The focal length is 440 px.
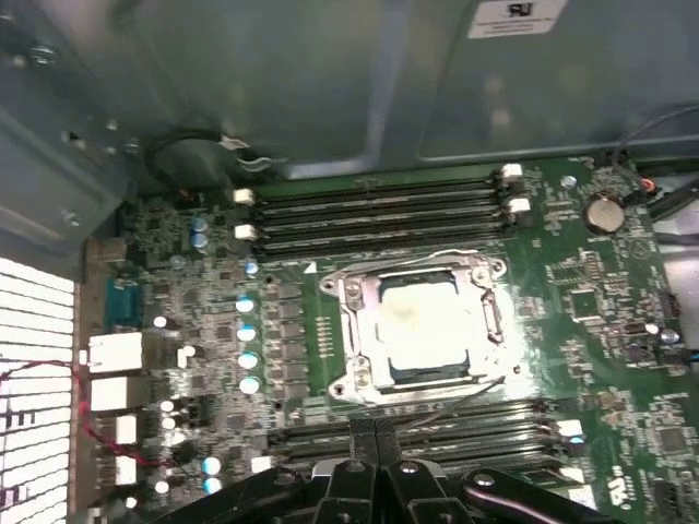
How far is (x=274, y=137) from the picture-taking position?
0.691ft

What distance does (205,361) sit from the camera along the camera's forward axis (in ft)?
0.742

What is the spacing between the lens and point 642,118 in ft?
0.742

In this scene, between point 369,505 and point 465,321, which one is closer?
point 369,505

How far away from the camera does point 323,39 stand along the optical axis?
0.152m

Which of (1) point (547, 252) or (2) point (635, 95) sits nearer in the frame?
(2) point (635, 95)

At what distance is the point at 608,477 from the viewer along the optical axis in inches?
8.54

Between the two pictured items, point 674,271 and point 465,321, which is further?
point 674,271

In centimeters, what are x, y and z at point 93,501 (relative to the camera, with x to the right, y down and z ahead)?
(-11.3, 10.5, 19.0)

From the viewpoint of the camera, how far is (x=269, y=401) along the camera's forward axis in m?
0.222

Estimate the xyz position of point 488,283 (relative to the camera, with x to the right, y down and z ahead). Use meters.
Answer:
(0.076, 0.009, 0.233)

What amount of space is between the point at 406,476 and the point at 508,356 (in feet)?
0.466

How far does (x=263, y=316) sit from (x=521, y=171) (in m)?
0.160

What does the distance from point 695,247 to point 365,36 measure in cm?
24.4

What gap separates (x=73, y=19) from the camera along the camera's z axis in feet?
0.427

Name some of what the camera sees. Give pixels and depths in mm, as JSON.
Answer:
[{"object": "cpu", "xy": [424, 321], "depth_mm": 225}, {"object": "metal-framed socket", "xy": [352, 328], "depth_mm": 228}]

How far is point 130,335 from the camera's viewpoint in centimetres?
20.0

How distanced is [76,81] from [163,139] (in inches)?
1.62
